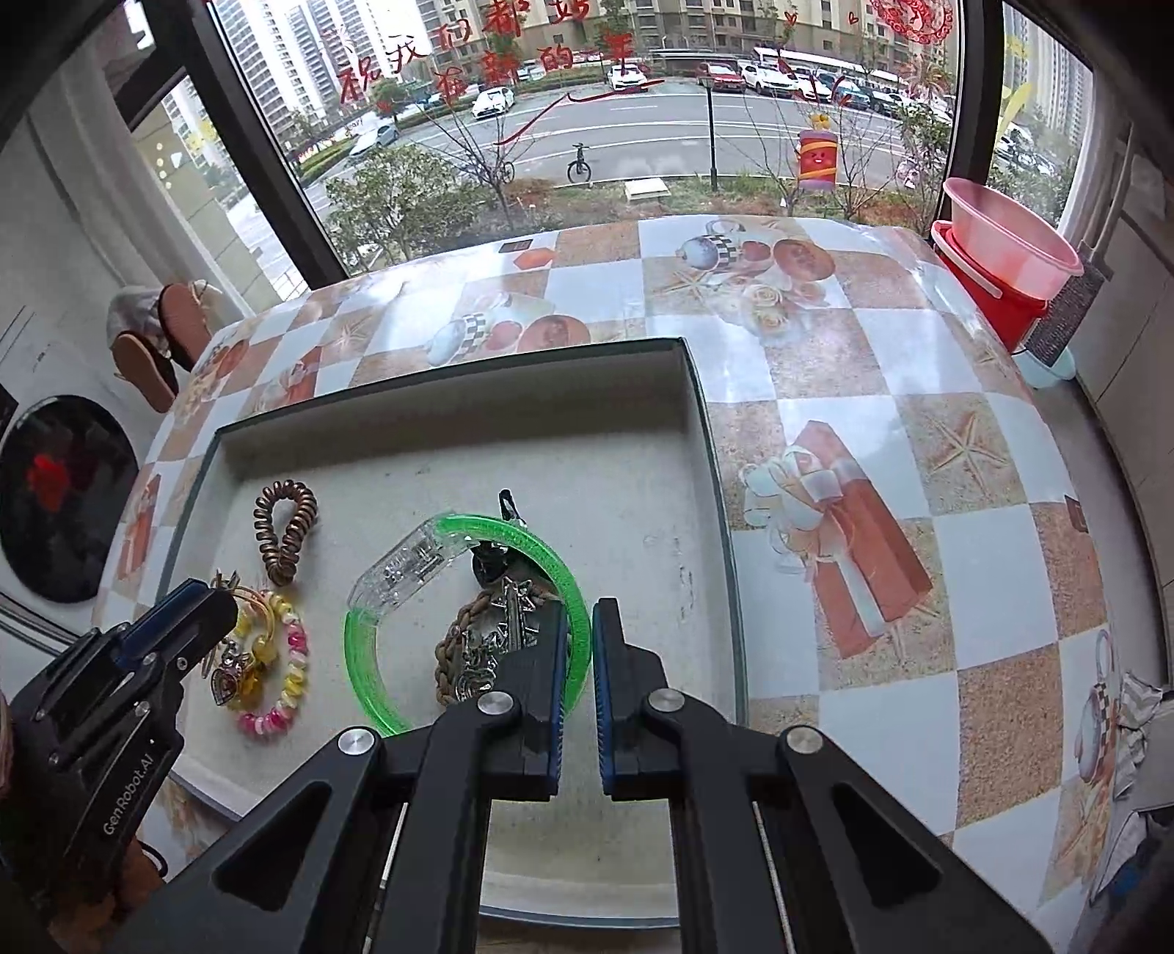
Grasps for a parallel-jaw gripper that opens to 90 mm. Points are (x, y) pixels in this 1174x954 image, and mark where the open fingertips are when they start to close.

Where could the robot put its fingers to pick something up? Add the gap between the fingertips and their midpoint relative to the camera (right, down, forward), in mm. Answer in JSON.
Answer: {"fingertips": [[254, 548], [342, 523]], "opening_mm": 67, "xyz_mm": [-146, 18, 202]}

